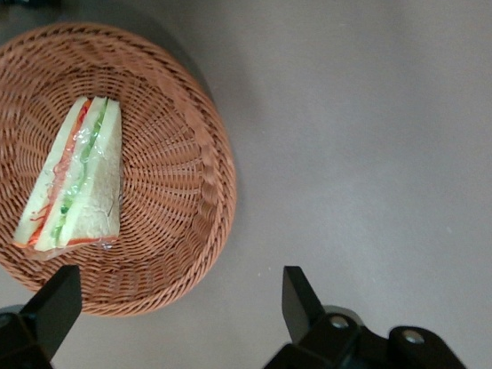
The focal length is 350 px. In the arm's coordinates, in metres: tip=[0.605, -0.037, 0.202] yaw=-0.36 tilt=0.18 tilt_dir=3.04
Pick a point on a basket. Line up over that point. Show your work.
Basket: pixel (208, 165)
Where the gripper would land: (225, 181)
Error right in the picture ≈ -0.021 m
Error up in the picture ≈ 0.009 m
Picture right, in the arm's axes = (cos(yaw), sin(yaw)) = (cos(-0.36), sin(-0.36)) = (0.936, -0.352)
Picture up, in the arm's axes = (-sin(yaw), cos(yaw)) = (0.352, 0.936)
Move = error right * picture right + error up * picture up = -0.021 * (0.936, -0.352) + 0.009 * (0.352, 0.936) = (-0.016, 0.016) m
New position = tip + move = (0.605, -0.037) + (-0.016, 0.016) = (0.589, -0.021) m
Length of the move = sqrt((-0.016)^2 + 0.016^2) = 0.023 m
Lined up already (within 0.02 m)? 0.023 >= 0.02, so no
